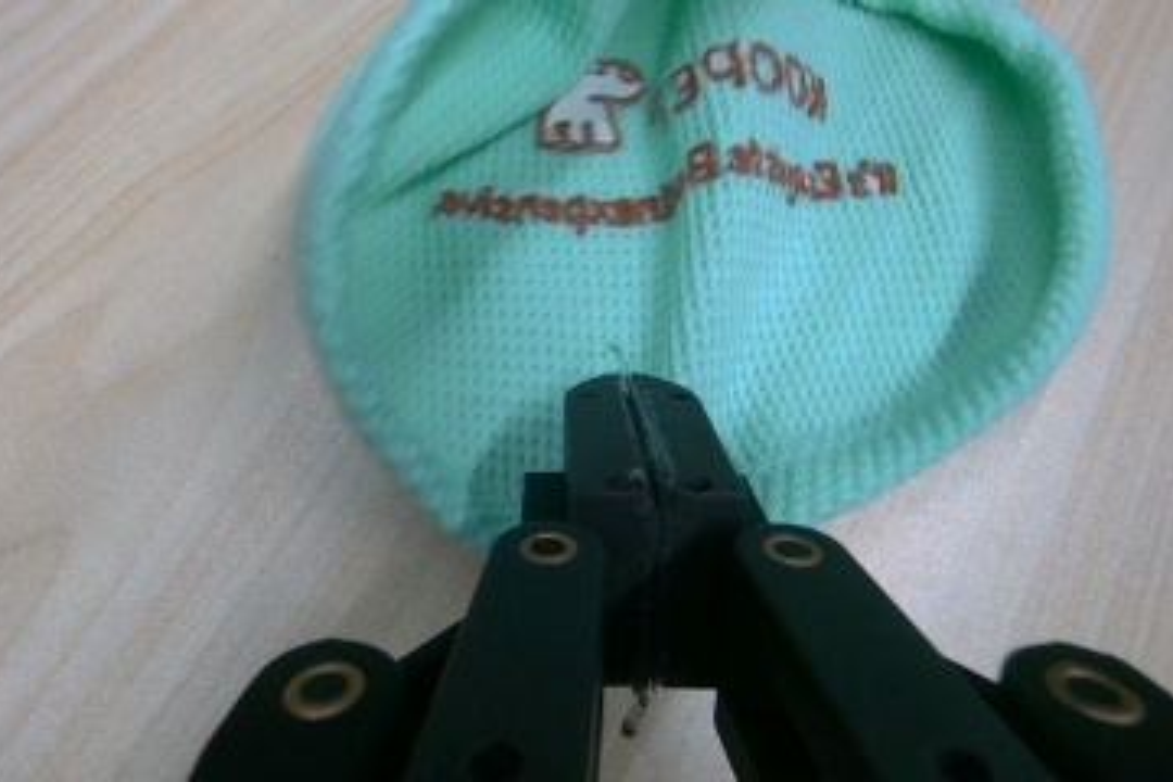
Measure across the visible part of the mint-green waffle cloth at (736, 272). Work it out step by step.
Real span ≈ 14.3 cm
Edges: (301, 272), (1102, 272)
Apparent span = 1102 − 301 = 801 px
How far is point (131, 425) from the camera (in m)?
0.111
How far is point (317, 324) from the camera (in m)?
0.113
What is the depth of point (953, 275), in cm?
12.8
